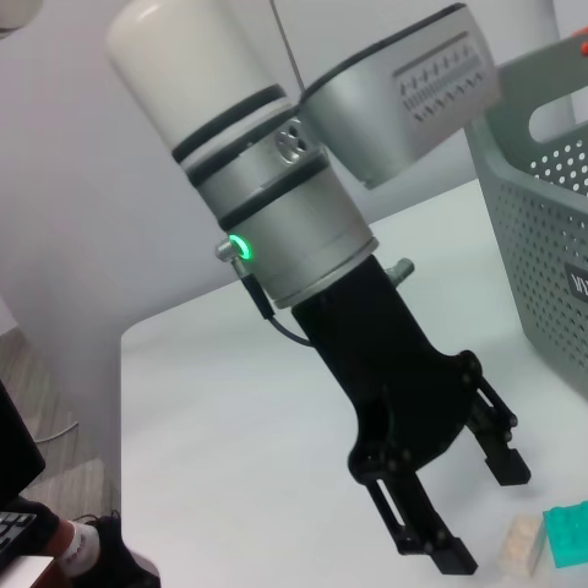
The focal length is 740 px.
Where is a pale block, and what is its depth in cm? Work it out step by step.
Pixel: (520, 544)
Edges: (505, 538), (541, 550)
Span in pixels = √((541 − 505)² + (550 − 538)²) = 38 px
Physical span ≈ 1.9 cm
Distance = focal length × physical span / span in pixels = 740 × 1.9 / 38 = 37.0 cm
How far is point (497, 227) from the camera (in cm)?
49.6
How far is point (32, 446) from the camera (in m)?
0.845
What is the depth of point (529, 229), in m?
0.442
